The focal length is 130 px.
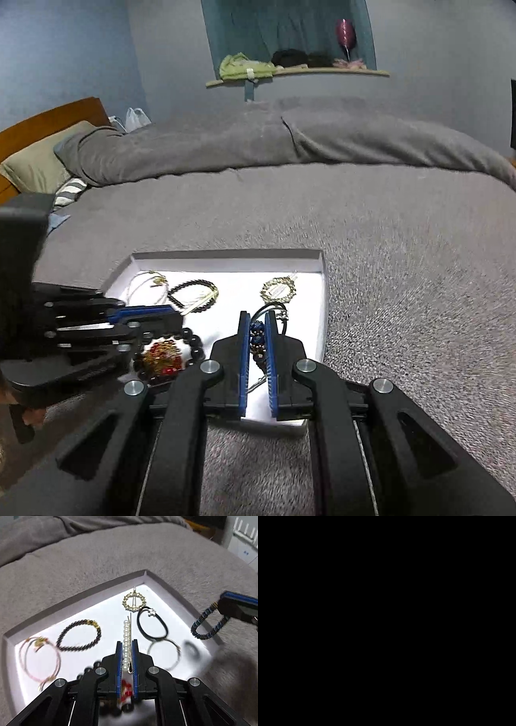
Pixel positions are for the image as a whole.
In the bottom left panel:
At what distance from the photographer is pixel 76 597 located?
0.20 meters

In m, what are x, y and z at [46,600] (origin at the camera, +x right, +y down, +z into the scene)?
(-0.169, -0.039, 0.232)

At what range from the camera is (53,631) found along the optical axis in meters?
0.19

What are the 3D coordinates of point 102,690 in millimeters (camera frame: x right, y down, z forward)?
(-15, 42, 70)

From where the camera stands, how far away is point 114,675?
0.265 ft

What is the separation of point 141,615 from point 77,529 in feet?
1.61

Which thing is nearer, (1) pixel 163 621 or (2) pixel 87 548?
(1) pixel 163 621

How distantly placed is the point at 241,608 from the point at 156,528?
61.0cm

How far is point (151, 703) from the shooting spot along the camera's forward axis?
139 millimetres

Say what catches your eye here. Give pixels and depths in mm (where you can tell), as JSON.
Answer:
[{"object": "pearl-row hair clip", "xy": [126, 642]}, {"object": "shallow white tray", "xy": [75, 599], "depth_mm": 197}, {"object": "blue beaded bracelet", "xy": [207, 625]}]

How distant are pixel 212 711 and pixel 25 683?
225 millimetres

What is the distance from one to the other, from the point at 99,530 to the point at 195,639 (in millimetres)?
565

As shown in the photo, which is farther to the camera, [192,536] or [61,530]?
[192,536]

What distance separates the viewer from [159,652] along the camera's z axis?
0.18 metres

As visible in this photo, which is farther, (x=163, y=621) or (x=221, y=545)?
(x=221, y=545)

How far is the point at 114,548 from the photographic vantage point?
0.36 m

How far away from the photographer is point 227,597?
0.09 meters

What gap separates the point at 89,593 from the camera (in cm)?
20.5
